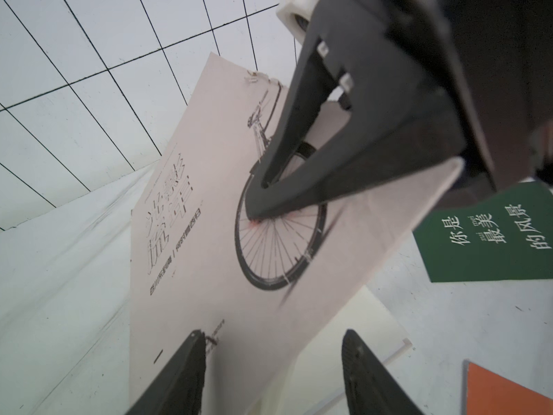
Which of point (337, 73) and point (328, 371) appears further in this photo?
point (328, 371)

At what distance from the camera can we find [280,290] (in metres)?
0.085

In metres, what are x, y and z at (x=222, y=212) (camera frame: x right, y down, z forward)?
(-0.030, 0.003, 0.128)

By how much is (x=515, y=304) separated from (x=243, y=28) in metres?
0.449

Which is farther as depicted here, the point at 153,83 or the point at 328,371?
the point at 153,83

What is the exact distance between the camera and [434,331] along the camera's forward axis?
18.9 cm

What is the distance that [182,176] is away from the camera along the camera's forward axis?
0.184m

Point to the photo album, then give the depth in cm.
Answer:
(197, 233), 14.2 cm

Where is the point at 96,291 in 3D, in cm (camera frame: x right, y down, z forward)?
(-19.9, 8.7, 24.8)

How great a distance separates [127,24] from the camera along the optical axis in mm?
297

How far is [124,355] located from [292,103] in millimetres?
247

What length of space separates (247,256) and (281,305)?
0.028 m

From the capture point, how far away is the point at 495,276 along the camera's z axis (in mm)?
208

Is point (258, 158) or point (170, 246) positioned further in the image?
point (170, 246)

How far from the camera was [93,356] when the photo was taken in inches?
8.20

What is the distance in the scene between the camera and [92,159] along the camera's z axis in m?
0.367

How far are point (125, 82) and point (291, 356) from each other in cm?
40.4

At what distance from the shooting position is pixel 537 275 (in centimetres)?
20.5
